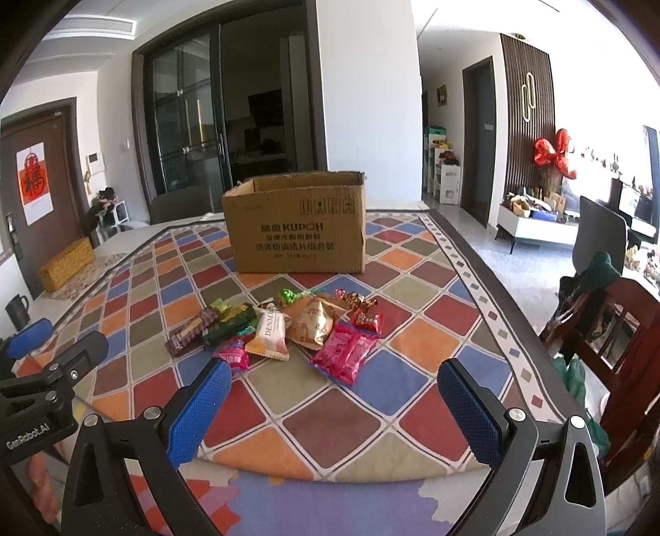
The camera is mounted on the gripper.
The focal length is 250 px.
Give me the depth of the surface at (x=294, y=360).
Options: 10.9 inches | 3.8 inches | 6.5 inches | 2.3 inches
10.9 inches

I want to know how far the surface at (x=175, y=152) is from the camera.
Options: 60.7 inches | 127.7 inches | 185.2 inches | 88.0 inches
60.7 inches

Checking: how far is the surface at (x=164, y=414) from my camera right now?
Options: 1.2 inches | 2.4 inches
2.4 inches

camera to the surface at (x=401, y=384) distance pls
Options: 4.9 inches | 17.7 inches | 9.3 inches
9.3 inches

Please report the distance between the lens and the surface at (x=348, y=85).
Options: 122.9 inches | 45.8 inches | 28.0 inches | 75.0 inches
45.8 inches

I need to know which is nearer the camera, the surface at (x=298, y=138) or the surface at (x=457, y=128).
Options: the surface at (x=298, y=138) | the surface at (x=457, y=128)
the surface at (x=298, y=138)

